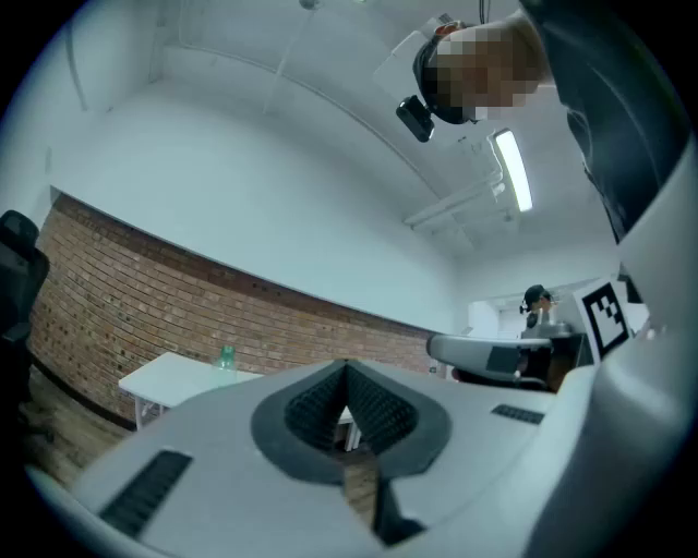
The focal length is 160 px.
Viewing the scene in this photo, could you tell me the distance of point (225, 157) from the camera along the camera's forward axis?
38.14 inches

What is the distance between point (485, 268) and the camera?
99.32 inches

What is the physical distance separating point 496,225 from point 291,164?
332.8 centimetres

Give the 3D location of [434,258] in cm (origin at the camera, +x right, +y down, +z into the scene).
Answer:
(139.2, -31.8, 244.8)

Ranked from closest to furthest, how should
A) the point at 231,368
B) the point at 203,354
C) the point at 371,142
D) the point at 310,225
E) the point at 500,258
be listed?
the point at 231,368 < the point at 203,354 < the point at 310,225 < the point at 371,142 < the point at 500,258

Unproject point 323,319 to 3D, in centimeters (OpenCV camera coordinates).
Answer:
(-21.1, 35.8, 138.7)

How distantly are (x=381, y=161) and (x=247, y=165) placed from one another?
1.500 metres

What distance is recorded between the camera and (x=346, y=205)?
1.588 meters

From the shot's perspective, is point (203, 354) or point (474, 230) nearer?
point (203, 354)

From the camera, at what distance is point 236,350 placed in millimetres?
964

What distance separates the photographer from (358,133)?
1.474m

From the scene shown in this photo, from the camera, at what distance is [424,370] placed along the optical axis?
6.777ft

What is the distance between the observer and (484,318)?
256.1 centimetres

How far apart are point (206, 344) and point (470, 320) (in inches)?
137.74

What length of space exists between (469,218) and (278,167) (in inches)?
112.60

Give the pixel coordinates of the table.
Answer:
[173,379]

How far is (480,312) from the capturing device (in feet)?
8.364

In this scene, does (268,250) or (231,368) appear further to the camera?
(268,250)

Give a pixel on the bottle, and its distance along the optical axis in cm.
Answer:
[225,358], 61.7 cm
